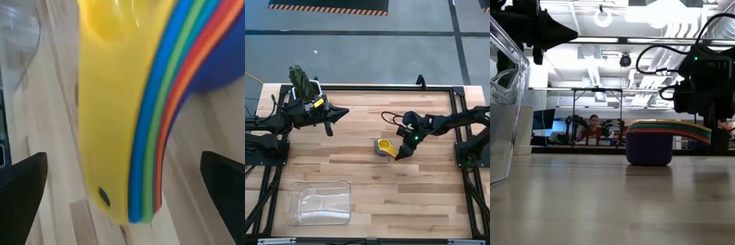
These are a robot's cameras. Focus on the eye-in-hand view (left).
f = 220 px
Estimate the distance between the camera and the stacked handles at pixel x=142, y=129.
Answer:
Roughly 7.8 centimetres from the viewpoint.
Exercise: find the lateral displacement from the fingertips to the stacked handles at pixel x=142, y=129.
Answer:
Something like 0.3 centimetres right.
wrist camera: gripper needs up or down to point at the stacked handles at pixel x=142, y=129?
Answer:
Up, in its own frame.
